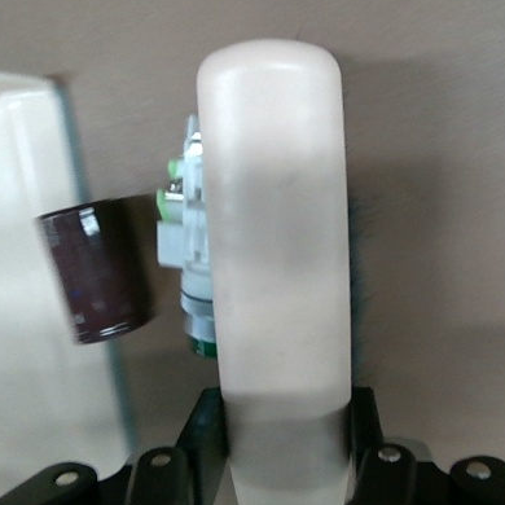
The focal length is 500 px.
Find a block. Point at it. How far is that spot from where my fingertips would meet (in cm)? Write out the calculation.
Where the fingertips would meet: at (287, 413), depth ≈ 16.4 cm
Block: at (97, 271), depth ≈ 17.8 cm
Ahead = object depth − fingertip depth = 17.8 − 16.4 = 1.4 cm
Right of the fingertips ≈ -6.9 cm
Down from the fingertips ≈ -4.5 cm
Distance = √(ahead² + right² + down²) = √(1.4² + (-6.9)² + (-4.5)²) = 8.4 cm
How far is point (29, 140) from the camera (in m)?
0.198
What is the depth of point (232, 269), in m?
0.138
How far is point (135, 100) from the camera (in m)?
0.188
